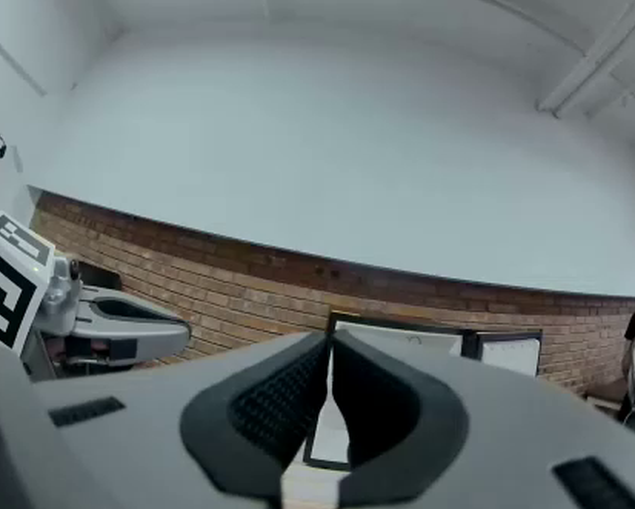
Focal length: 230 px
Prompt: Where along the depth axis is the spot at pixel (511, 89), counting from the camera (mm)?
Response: 1123 mm

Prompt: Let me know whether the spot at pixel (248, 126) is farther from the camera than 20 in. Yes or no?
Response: yes

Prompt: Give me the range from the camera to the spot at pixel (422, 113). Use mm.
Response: 1079 mm

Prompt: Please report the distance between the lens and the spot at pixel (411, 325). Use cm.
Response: 64 cm

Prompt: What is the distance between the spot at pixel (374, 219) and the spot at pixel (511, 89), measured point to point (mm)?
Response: 1565 mm

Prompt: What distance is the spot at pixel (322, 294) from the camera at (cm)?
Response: 107 cm

